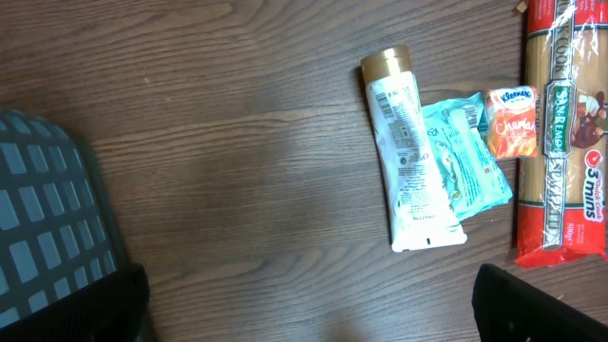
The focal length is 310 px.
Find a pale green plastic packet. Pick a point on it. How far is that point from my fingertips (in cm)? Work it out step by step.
Where the fingertips would meet: at (301, 281), depth ≈ 9.5 cm
Pale green plastic packet: at (476, 183), depth ≈ 31.6 cm
Ahead = object depth - fingertip depth = 31.6 - 9.5 = 22.1 cm
Right of the fingertips ≈ 17.8 cm
Down from the fingertips ≈ -2.1 cm
Distance = √(ahead² + right² + down²) = √(22.1² + 17.8² + (-2.1)²) = 28.5 cm
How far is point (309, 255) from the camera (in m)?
0.352
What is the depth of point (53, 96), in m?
0.331
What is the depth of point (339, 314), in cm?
35.9
